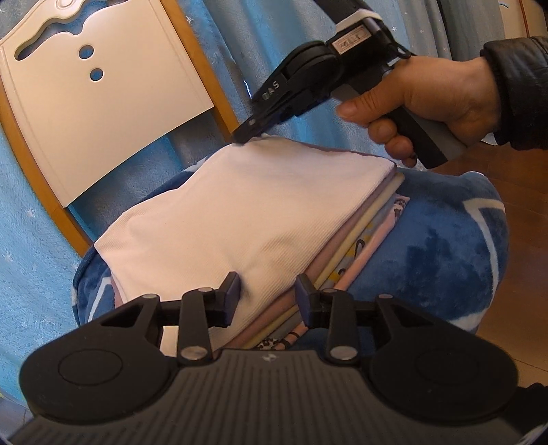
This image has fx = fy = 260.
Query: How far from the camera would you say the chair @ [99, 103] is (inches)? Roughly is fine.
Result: Around 13 in.
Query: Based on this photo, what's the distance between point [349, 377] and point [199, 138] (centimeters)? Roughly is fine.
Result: Around 50 cm.
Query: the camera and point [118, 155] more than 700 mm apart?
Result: No.
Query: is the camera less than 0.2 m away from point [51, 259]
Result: No.
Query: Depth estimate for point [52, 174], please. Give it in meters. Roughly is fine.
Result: Around 0.30 m.
